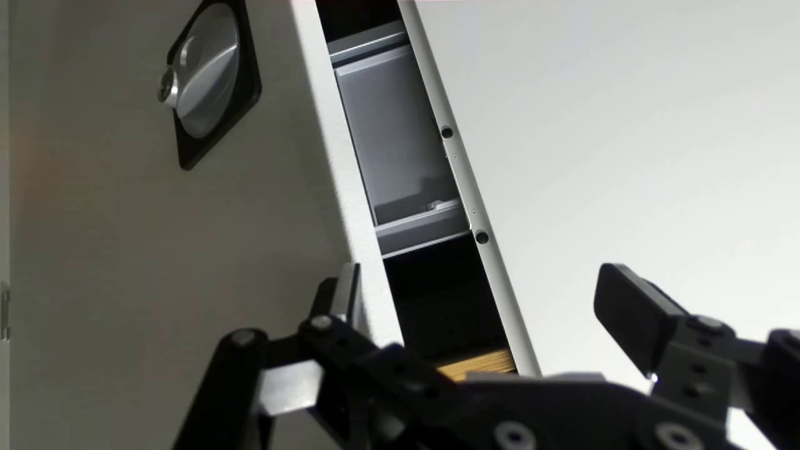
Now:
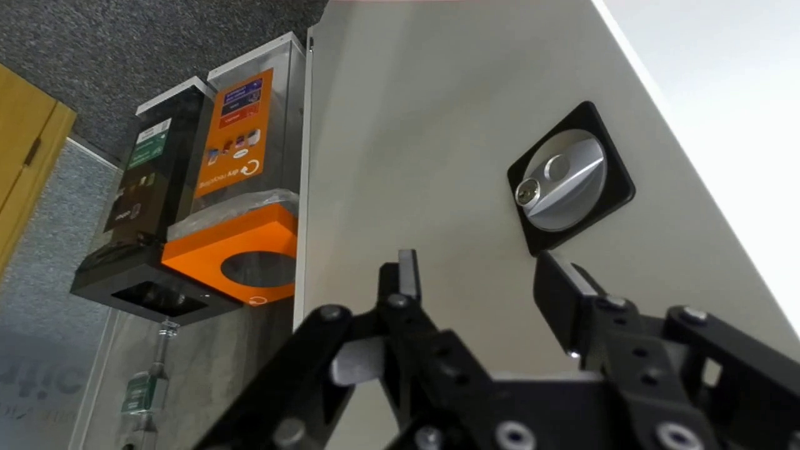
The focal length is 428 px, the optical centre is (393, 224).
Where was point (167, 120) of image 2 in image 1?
out of view
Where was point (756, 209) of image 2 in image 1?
[486, 110]
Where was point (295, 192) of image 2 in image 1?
out of view
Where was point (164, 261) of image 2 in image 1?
out of view
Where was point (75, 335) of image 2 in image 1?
out of view
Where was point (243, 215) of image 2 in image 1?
out of view
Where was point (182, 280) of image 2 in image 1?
out of view
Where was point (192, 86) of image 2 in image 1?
out of view
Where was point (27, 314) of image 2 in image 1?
out of view
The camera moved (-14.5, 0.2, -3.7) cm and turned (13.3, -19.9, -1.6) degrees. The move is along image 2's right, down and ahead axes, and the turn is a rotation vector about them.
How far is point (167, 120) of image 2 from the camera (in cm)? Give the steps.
Match in image 1: out of view, so can't triangulate
Depth by eye ≈ 127.9 cm
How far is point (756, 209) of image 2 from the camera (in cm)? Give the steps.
Match in image 1: (486, 110)
Lens distortion: small
Without the rotation = (486, 110) rotated by (-13.3, 19.9, 1.6) degrees = (658, 209)
Shift in x = 658 − 756 = -98 px
Pixels from centre = 658 − 393 = 265 px
Depth = (focal length × move right − pixels from centre × move ahead) ÷ shift = (428 × (-14.5) − 265 × (-3.7)) ÷ (-98) = (-6206 − (-980.5)) ÷ (-98) = -5225.5 ÷ (-98) = 53.3 cm
